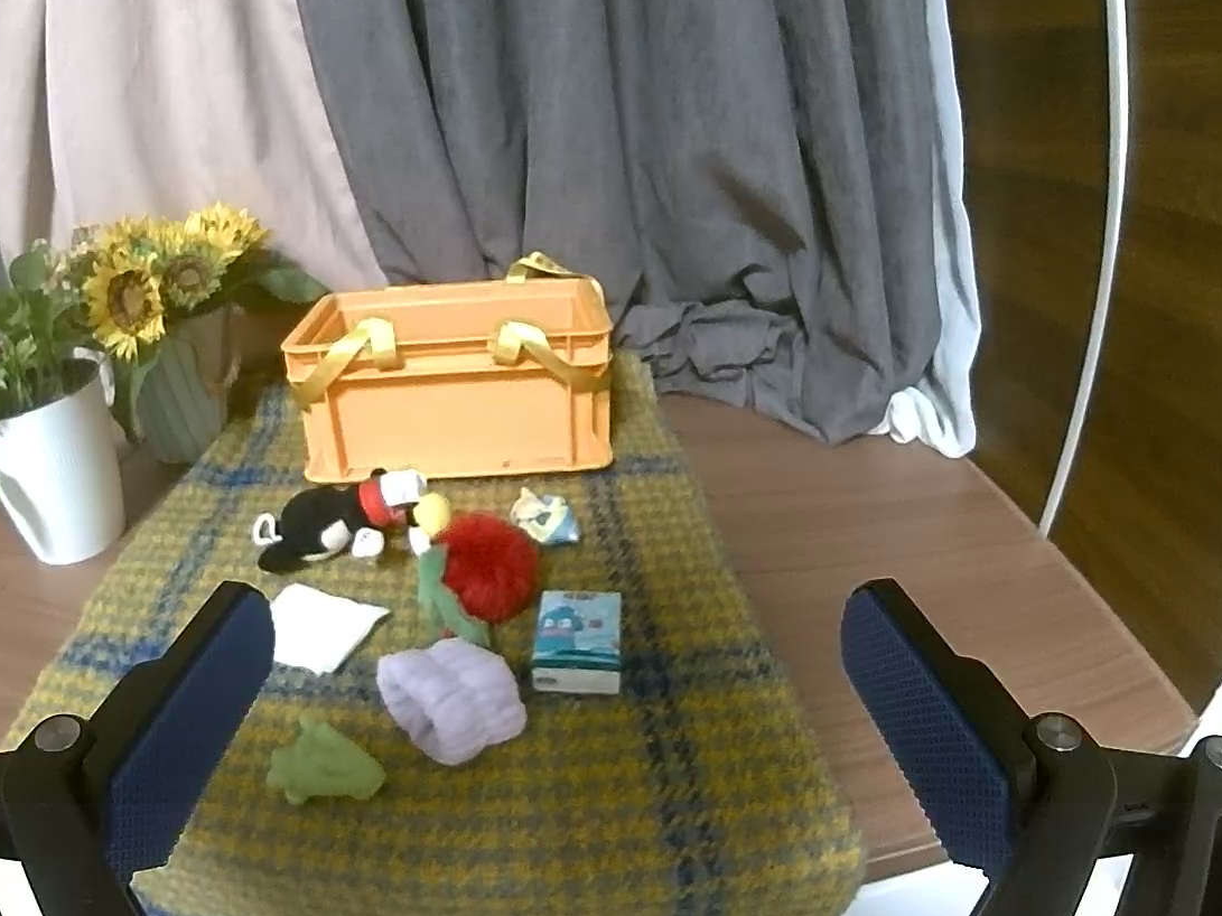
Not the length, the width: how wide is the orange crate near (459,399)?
Close to 11.0 inches.
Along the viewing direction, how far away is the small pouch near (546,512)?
Roughly 20.7 inches from the viewpoint.
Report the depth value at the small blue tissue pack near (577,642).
Depth: 15.5 inches.
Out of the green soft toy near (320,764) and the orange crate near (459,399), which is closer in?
The green soft toy is in front.
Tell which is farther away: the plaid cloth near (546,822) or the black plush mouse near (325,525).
The black plush mouse, I'd say.
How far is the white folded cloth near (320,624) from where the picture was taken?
The camera is 17.1 inches from the white folded cloth near (320,624).
